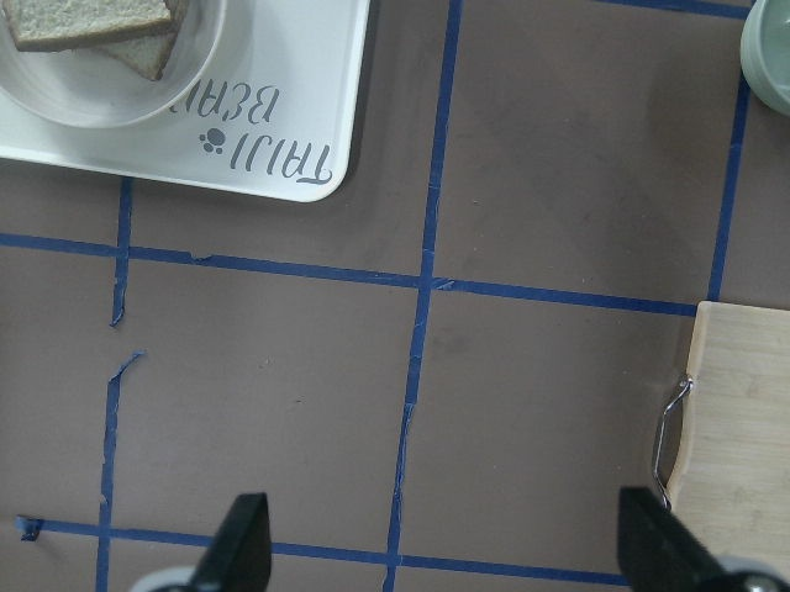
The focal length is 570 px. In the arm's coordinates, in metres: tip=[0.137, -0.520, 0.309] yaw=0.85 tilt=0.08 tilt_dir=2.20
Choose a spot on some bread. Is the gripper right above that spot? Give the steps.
Bread: at (42, 25)
Where the gripper would land: (407, 352)
Gap right in the picture ≈ -0.246 m
Gap up in the picture ≈ 0.242 m
Picture right, in the arm's axes = (cos(yaw), sin(yaw)) = (cos(0.85), sin(0.85)) = (0.660, 0.751)
Picture up, in the arm's axes = (-sin(yaw), cos(yaw)) = (-0.751, 0.660)
Move = gap right · picture right + gap up · picture up = -0.246 · (0.660, 0.751) + 0.242 · (-0.751, 0.660) = (-0.344, -0.025) m
Goal = tip + move = (0.137, -0.520) + (-0.344, -0.025) = (-0.207, -0.545) m
Distance to move = √((-0.344)² + (-0.025)²) = 0.345 m
Lined up (within 0.02 m)? 0.345 ≥ 0.02, so no
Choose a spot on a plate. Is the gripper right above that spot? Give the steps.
Plate: at (80, 86)
Where the gripper would land: (407, 352)
Gap right in the picture ≈ -0.250 m
Gap up in the picture ≈ 0.218 m
Picture right, in the arm's axes = (cos(yaw), sin(yaw)) = (cos(0.85), sin(0.85)) = (0.660, 0.751)
Picture up, in the arm's axes = (-sin(yaw), cos(yaw)) = (-0.751, 0.660)
Move = gap right · picture right + gap up · picture up = -0.250 · (0.660, 0.751) + 0.218 · (-0.751, 0.660) = (-0.329, -0.044) m
Goal = tip + move = (0.137, -0.520) + (-0.329, -0.044) = (-0.192, -0.564) m
Distance to move = √((-0.329)² + (-0.044)²) = 0.332 m
Lined up (within 0.02 m)? 0.332 ≥ 0.02, so no
